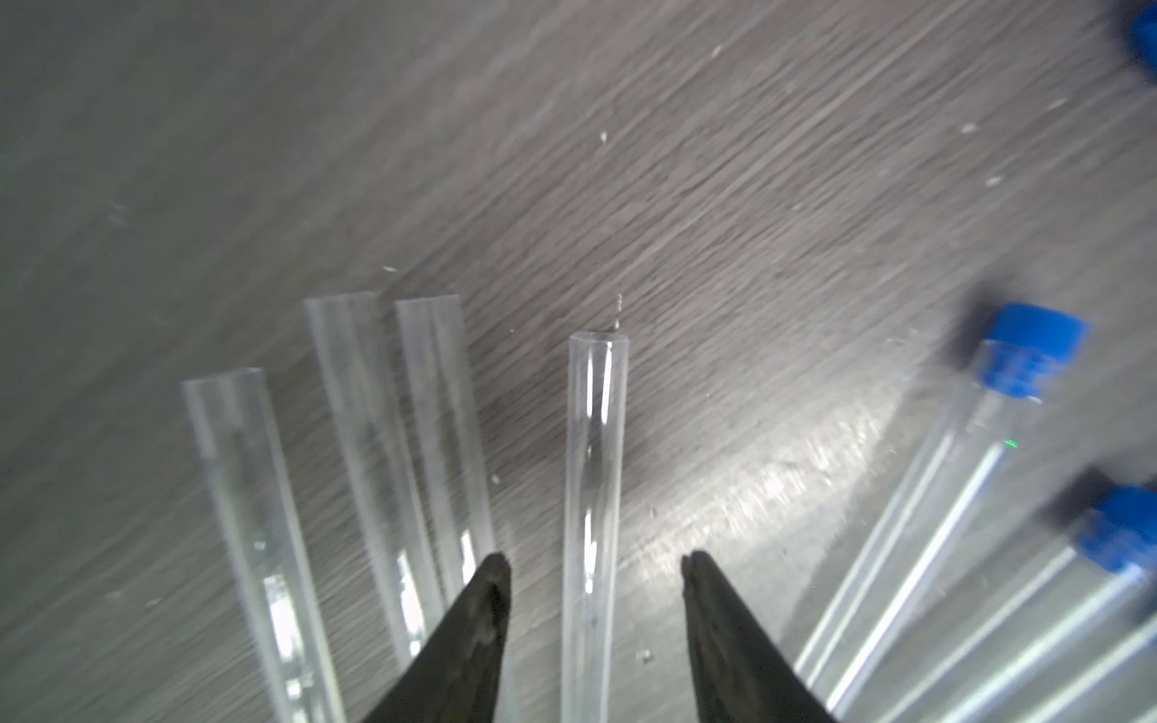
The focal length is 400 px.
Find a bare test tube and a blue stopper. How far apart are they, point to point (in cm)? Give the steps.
Bare test tube: at (343, 317), depth ≈ 11.4 cm
Blue stopper: at (1034, 340), depth ≈ 9.8 cm
Difference across the image ≈ 17.7 cm
Depth difference = 11.4 - 9.8 = 1.6 cm
Total distance = sqrt(difference across the image^2 + depth difference^2) = sqrt(17.7^2 + 1.6^2) = 17.8 cm
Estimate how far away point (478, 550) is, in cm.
12.3
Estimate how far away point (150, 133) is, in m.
0.108
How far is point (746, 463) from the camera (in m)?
0.116
